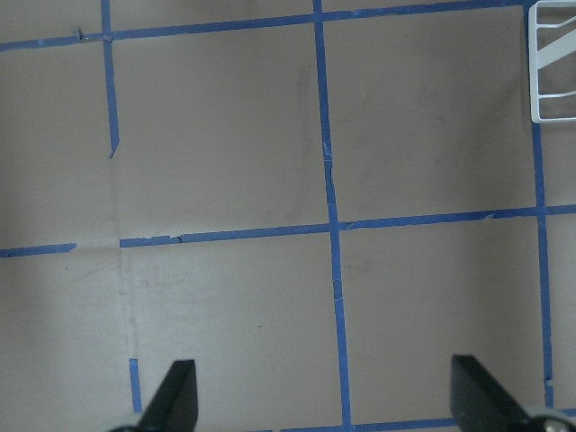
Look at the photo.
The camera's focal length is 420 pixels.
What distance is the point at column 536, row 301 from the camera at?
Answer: The point at column 536, row 301 sits about 48.3 cm away.
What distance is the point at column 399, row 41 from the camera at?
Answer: The point at column 399, row 41 sits about 47.4 cm away.
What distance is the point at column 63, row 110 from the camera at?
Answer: The point at column 63, row 110 sits about 48.3 cm away.
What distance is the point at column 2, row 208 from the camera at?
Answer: The point at column 2, row 208 sits about 48.8 cm away.
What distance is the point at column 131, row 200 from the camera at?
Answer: The point at column 131, row 200 sits about 48.6 cm away.
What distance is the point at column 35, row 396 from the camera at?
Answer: The point at column 35, row 396 sits about 49.6 cm away.
